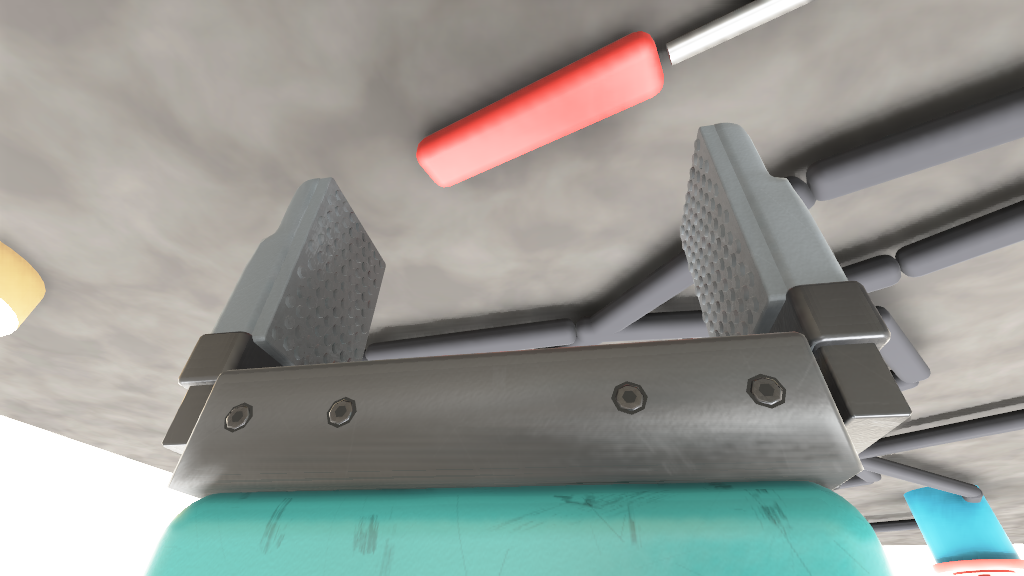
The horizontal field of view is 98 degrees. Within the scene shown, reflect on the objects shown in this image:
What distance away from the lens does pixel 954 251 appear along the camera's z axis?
18.6cm

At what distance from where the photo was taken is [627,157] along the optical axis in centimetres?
17.6

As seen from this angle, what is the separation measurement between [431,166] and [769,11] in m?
0.12

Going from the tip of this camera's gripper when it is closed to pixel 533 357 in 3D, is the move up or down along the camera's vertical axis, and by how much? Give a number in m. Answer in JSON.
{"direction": "down", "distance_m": 0.034}

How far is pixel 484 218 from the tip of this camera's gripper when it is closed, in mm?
76

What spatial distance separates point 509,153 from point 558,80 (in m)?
0.03

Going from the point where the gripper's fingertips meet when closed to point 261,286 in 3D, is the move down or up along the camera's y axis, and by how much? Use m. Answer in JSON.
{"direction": "down", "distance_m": 0.023}

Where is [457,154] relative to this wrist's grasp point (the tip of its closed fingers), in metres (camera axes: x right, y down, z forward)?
(-0.021, -0.025, 0.032)

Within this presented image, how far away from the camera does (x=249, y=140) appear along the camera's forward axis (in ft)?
0.57

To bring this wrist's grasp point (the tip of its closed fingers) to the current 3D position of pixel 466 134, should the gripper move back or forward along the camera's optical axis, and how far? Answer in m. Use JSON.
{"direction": "forward", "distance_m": 0.027}

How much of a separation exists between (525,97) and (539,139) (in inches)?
0.59

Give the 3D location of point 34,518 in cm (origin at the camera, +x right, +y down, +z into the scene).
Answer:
(-151.1, 73.0, 140.9)

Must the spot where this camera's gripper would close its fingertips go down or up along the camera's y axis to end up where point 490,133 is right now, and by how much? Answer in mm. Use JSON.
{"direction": "up", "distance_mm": 30}

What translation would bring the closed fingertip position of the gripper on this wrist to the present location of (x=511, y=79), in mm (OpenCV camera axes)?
(-1, -48, 23)

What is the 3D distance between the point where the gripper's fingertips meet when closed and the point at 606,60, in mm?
54

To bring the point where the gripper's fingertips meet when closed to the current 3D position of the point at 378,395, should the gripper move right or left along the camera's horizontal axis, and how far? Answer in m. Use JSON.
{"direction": "left", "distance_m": 0.022}

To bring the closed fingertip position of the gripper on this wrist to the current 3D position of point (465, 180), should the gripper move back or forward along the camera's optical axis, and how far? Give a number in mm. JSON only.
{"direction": "forward", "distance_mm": 58}

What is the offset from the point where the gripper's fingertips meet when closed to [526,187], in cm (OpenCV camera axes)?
(0.5, -1.9, 6.0)

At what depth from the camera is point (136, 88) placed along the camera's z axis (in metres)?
0.16

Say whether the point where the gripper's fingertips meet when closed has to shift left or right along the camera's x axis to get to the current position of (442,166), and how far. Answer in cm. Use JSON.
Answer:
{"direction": "left", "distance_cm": 2.7}
